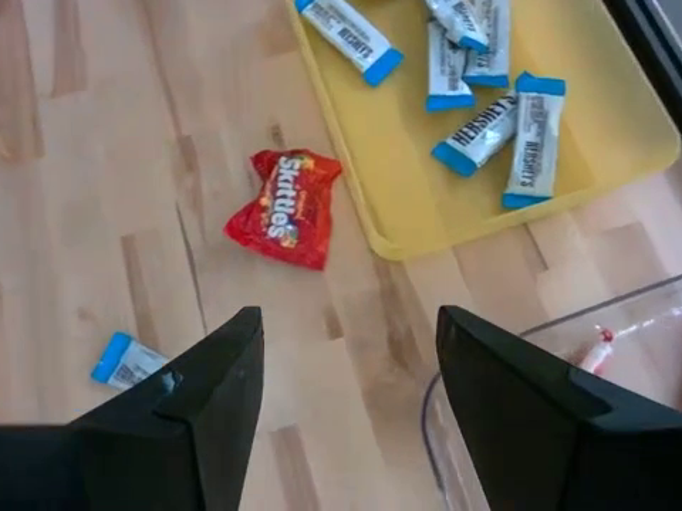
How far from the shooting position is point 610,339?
29.5 centimetres

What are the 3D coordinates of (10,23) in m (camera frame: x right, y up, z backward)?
(-0.271, 0.191, -0.362)

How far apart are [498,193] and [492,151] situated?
3.0cm

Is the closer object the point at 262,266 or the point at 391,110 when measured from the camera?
the point at 262,266

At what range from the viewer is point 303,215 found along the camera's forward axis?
31.0cm

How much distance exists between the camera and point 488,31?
345 millimetres

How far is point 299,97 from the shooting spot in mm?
347

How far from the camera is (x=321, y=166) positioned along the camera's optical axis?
32.2cm

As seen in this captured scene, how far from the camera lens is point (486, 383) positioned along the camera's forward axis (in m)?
0.09

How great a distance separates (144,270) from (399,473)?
21.2cm

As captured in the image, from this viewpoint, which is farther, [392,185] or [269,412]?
[392,185]

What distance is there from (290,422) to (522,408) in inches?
9.31

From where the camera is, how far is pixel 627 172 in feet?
1.07

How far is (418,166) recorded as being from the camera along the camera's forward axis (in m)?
0.33

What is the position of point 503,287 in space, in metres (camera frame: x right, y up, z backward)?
(0.107, -0.021, -0.312)

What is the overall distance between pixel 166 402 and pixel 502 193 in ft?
1.00

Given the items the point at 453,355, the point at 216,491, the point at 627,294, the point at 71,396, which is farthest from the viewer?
the point at 627,294
